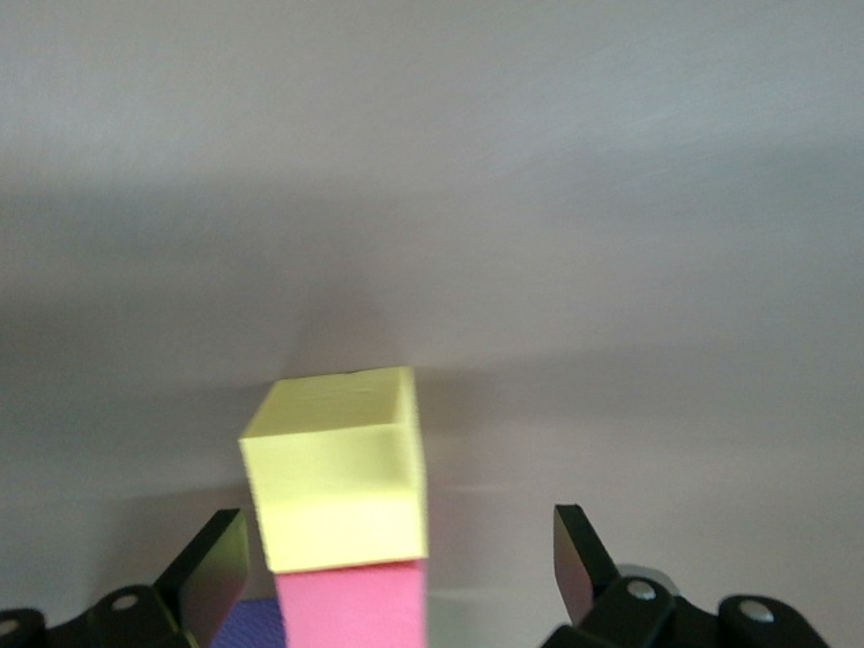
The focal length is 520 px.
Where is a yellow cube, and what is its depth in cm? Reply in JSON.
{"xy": [339, 466], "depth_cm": 19.1}
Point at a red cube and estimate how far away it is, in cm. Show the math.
Pixel: (353, 606)
Edge pixels: (282, 607), (425, 604)
Size in the image = sqrt((425 - 282)^2 + (607 - 604)^2) = 143 px
Physical size ≈ 5.9 cm
Distance = focal length * physical size / size in the image = 520 * 5.9 / 143 = 21.5 cm
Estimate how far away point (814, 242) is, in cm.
24.1
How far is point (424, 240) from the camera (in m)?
0.235
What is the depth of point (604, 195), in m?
0.232
